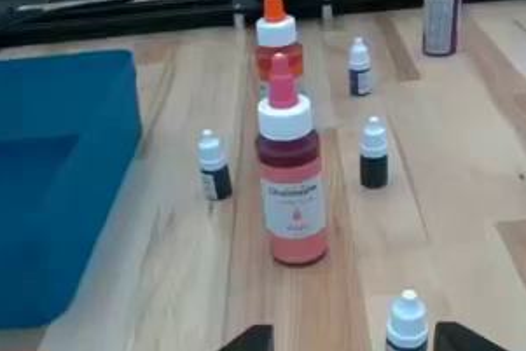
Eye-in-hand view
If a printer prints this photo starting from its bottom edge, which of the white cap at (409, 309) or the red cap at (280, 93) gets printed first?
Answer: the white cap
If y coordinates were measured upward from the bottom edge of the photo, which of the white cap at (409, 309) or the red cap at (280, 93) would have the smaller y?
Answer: the white cap
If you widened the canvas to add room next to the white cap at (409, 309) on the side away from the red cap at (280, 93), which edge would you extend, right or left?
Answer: right
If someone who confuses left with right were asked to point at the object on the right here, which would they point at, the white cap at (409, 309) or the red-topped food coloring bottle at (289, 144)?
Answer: the red-topped food coloring bottle
